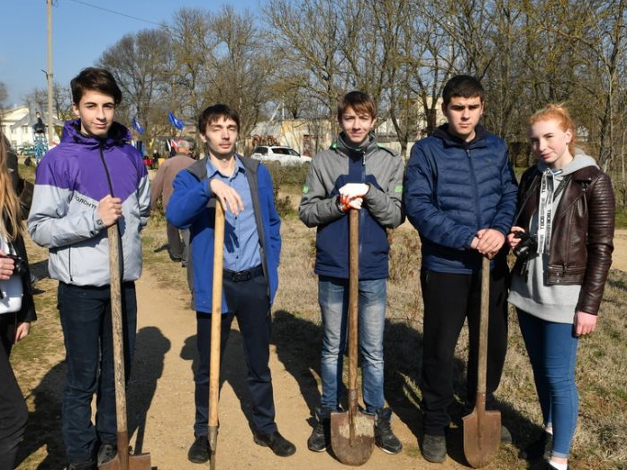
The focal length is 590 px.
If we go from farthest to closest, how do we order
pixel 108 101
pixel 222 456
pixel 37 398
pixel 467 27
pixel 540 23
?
1. pixel 467 27
2. pixel 540 23
3. pixel 37 398
4. pixel 222 456
5. pixel 108 101

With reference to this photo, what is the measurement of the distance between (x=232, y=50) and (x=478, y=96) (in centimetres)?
3063

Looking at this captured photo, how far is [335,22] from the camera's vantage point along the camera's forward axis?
2391 centimetres

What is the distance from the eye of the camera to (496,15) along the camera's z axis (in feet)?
65.7

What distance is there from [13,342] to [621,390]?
4089 mm

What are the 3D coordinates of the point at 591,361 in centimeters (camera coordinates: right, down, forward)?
(230, 105, 501)

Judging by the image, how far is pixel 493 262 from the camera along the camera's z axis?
11.2 ft

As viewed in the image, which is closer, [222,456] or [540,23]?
[222,456]

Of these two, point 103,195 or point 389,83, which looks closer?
point 103,195

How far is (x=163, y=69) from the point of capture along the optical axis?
4838cm

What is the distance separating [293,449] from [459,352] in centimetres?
208

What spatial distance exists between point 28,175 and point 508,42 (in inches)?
858

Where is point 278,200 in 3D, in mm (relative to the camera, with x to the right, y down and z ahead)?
(-878, -868, 14758)

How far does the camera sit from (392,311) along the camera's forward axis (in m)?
6.33

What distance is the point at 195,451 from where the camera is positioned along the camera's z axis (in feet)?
11.1

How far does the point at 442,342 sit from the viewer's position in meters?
3.42

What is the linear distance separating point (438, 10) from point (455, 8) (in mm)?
629

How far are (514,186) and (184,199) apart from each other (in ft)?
6.14

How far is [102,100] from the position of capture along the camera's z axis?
2761 millimetres

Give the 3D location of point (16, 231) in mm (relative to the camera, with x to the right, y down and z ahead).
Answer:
(-1347, -14, 2614)

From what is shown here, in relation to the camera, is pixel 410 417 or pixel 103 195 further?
pixel 410 417

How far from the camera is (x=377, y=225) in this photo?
3.44 meters

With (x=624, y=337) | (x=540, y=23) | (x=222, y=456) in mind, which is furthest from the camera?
(x=540, y=23)
